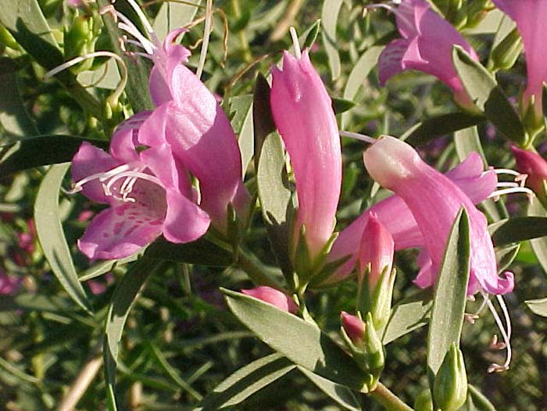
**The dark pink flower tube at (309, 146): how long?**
~2.4 centimetres

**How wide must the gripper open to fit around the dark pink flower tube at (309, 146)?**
~0.6 centimetres

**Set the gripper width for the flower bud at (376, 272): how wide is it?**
~0.4 centimetres

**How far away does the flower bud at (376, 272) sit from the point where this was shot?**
~17.8 centimetres

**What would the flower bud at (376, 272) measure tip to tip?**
~1.4 centimetres

